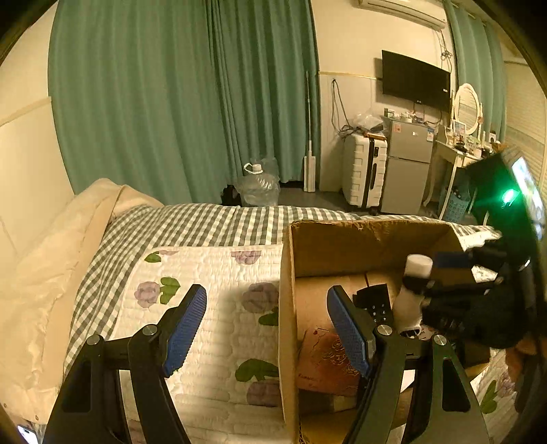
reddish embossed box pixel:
[325, 362]
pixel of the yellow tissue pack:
not in view
